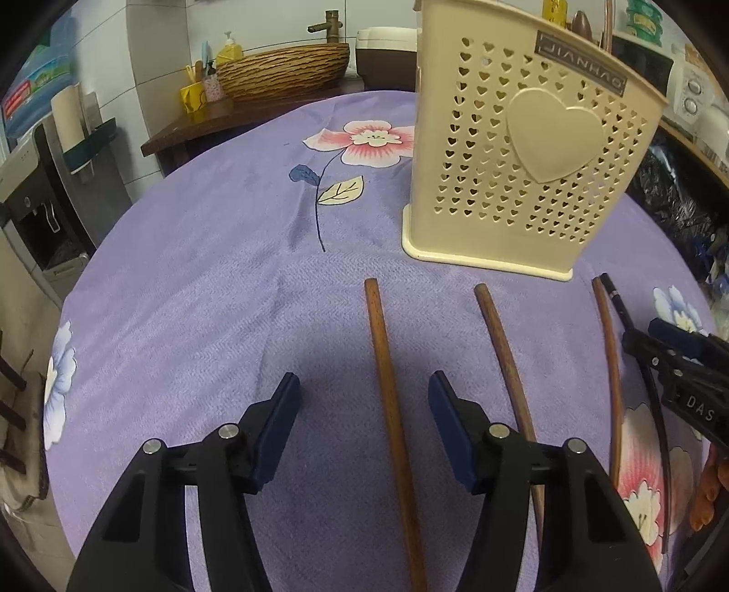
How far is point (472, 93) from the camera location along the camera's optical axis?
8.6 cm

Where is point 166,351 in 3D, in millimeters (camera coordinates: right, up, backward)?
(-114, -26, -130)

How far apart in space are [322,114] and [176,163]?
1.691 ft

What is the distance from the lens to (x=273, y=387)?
0.12m

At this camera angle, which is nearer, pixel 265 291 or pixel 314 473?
pixel 314 473

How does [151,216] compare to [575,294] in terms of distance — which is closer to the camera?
[575,294]

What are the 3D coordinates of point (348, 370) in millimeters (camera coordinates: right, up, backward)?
(-8, -31, -129)

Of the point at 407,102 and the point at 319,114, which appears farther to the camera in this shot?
the point at 407,102

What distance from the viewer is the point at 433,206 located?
5.63 inches

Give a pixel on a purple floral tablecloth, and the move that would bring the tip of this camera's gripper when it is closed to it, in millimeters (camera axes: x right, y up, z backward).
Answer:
(205, 319), offset (-92, 27, -12)

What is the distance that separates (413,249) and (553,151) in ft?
0.34

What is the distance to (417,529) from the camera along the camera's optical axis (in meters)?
0.09

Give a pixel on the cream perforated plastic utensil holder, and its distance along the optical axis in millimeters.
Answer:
(524, 150), 102 millimeters

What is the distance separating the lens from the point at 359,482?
9.9cm

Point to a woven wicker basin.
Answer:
(283, 68)

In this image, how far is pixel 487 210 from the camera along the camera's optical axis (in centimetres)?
13.9

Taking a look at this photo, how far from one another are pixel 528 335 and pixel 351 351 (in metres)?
0.10

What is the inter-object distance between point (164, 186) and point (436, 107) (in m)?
0.32

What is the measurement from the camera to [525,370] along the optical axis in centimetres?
12.8

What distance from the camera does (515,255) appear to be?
16.1 cm
